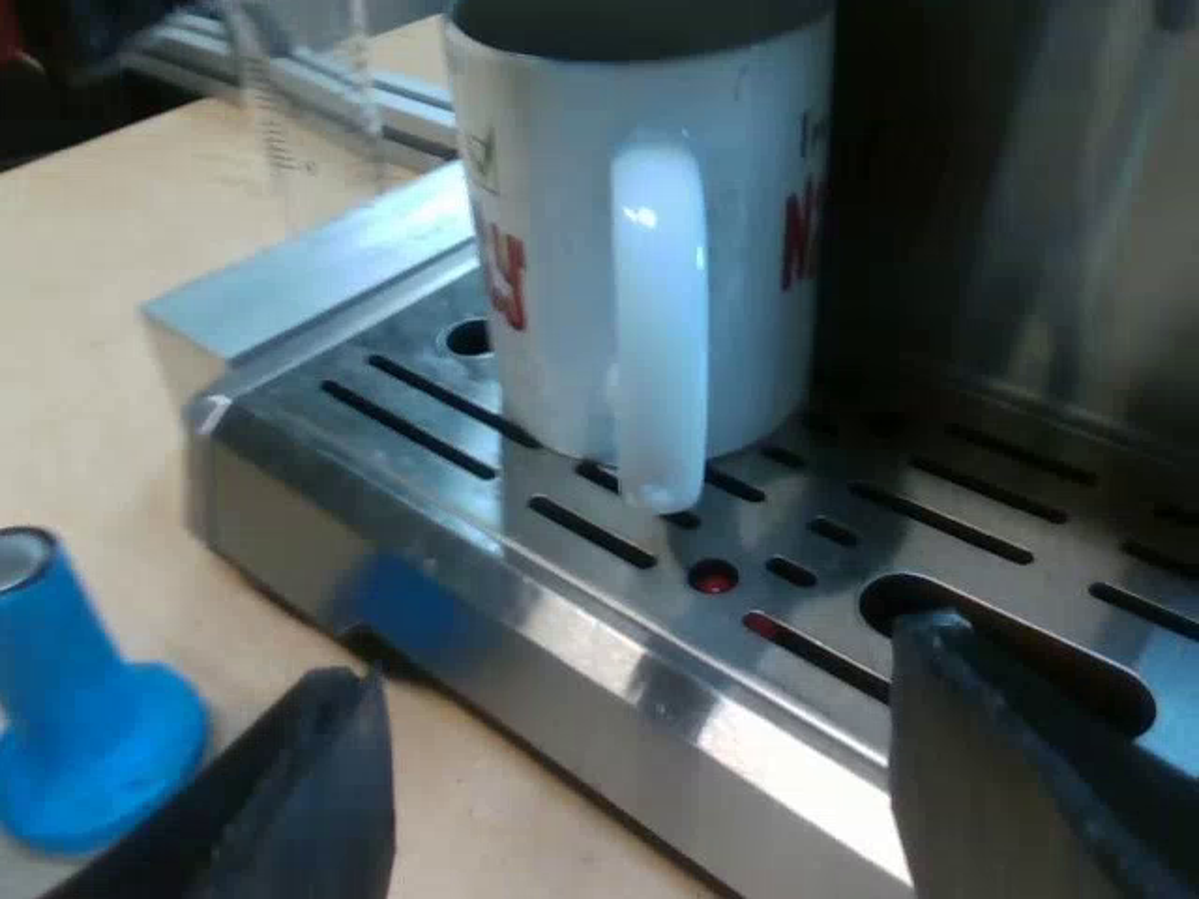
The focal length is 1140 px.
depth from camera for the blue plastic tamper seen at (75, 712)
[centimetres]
25 centimetres
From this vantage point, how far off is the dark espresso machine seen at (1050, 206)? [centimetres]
25 centimetres
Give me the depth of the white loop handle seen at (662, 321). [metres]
0.20 metres
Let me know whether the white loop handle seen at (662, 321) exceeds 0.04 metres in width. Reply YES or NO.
NO
